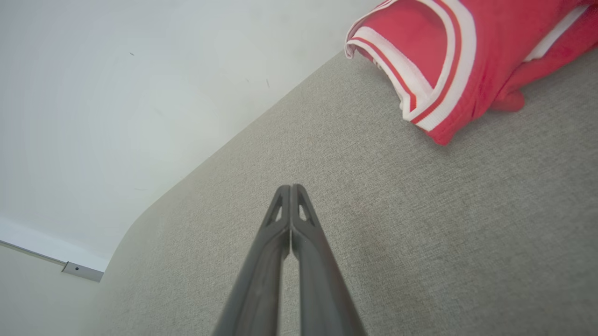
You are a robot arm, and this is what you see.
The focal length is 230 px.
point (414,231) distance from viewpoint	14.1 centimetres
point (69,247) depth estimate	88.7 centimetres
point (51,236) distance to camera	83.9 centimetres
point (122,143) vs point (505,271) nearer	Point (505,271)
